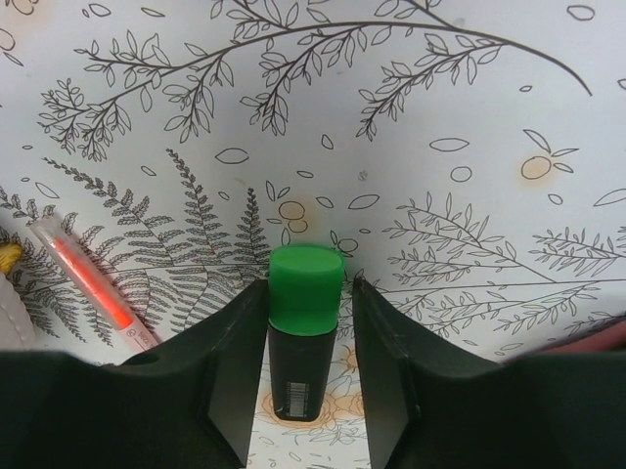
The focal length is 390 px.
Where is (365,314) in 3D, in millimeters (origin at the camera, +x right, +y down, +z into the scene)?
(15, 22, 110)

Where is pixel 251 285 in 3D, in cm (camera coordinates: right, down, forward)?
(-2.1, 1.6, 13.3)

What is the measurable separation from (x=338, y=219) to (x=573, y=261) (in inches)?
3.40

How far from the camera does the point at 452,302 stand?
0.500ft

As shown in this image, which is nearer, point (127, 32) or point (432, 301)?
point (127, 32)

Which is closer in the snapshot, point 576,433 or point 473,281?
point 576,433

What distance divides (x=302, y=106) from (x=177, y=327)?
11.5 centimetres

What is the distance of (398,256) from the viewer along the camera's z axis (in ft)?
0.46

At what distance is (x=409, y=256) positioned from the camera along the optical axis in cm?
14.0

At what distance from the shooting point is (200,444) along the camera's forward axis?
0.07 metres

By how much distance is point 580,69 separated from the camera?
0.10 m

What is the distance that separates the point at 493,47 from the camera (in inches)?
3.88

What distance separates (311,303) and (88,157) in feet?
0.29

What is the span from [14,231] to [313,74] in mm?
128

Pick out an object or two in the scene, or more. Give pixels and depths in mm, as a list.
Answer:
- orange-pink pen [93,283]: 148 mm
- green-ended black highlighter [304,332]: 140 mm

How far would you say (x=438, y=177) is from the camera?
12.1cm

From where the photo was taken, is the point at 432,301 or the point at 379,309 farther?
the point at 432,301

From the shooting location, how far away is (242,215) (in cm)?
13.4
